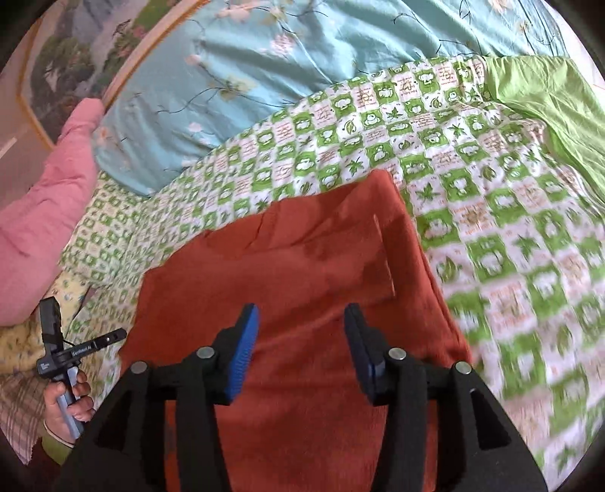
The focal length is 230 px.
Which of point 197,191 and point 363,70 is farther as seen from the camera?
point 197,191

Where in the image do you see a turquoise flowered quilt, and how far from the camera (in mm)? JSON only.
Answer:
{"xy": [287, 68], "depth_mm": 333}

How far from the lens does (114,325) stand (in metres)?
0.402

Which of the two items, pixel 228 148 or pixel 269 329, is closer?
pixel 269 329

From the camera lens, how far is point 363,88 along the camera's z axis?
316mm

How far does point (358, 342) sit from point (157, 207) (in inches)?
26.21

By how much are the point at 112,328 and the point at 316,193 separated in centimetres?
53.9

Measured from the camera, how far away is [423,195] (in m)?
0.219

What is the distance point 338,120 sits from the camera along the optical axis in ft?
1.135

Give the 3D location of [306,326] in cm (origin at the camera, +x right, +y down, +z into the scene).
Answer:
(0.6, 6.5, 19.7)

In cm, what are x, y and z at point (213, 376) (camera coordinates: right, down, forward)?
(-3.0, 4.3, 6.9)

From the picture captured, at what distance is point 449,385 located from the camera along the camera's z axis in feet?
0.198

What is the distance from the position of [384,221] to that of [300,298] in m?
0.107

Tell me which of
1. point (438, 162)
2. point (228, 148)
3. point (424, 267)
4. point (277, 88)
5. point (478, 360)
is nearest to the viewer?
point (478, 360)

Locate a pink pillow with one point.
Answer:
(45, 212)

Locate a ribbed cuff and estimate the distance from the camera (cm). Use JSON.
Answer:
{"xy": [384, 257], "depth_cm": 19.0}

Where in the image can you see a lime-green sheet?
(548, 98)

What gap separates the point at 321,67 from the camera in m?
0.320

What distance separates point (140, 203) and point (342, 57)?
719 millimetres

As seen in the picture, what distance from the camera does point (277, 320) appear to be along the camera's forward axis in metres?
0.215

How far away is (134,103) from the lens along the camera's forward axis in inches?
15.07
